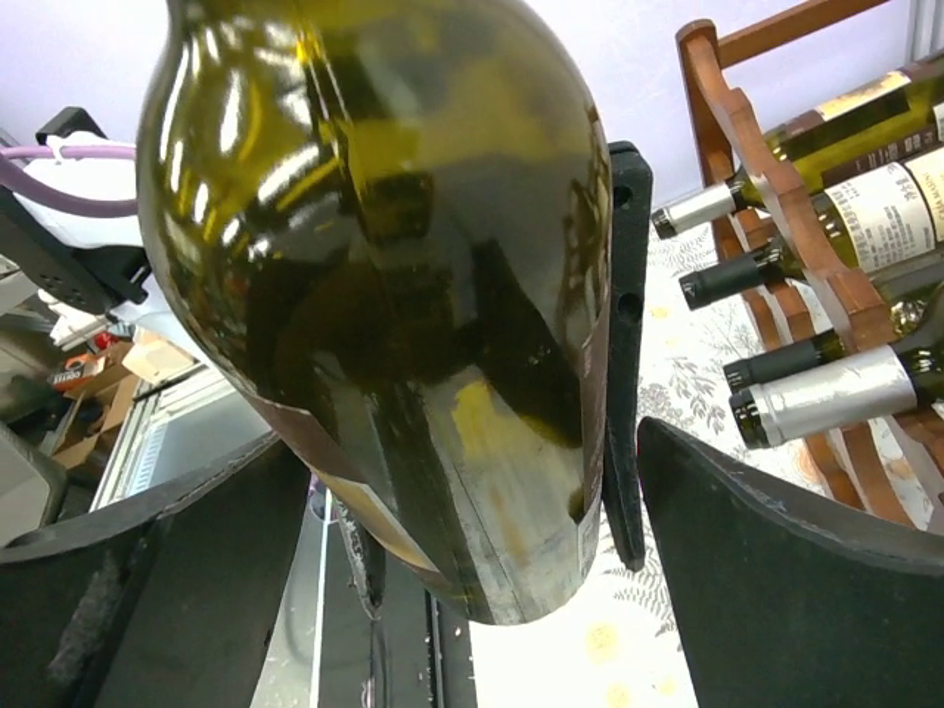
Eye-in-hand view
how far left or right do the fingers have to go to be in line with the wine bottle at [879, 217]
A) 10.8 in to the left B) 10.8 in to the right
B)

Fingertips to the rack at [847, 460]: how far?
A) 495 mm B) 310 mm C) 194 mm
B)

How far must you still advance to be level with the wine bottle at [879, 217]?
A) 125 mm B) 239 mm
B)

